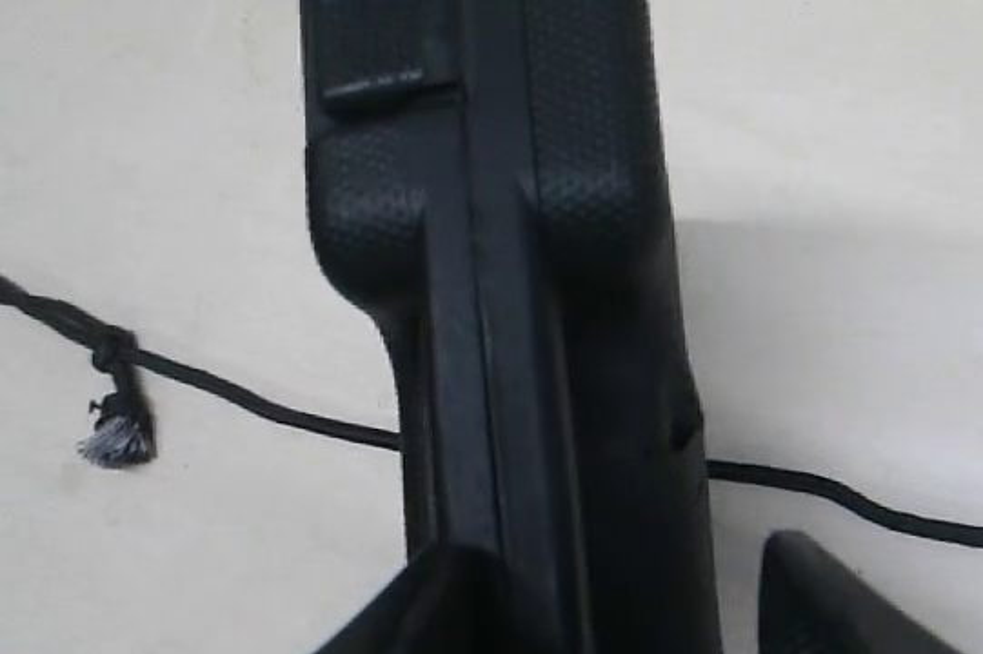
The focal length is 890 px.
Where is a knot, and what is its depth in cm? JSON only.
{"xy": [115, 340], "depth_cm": 40.1}
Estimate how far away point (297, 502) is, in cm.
37.1
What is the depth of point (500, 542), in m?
0.111
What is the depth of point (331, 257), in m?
0.124
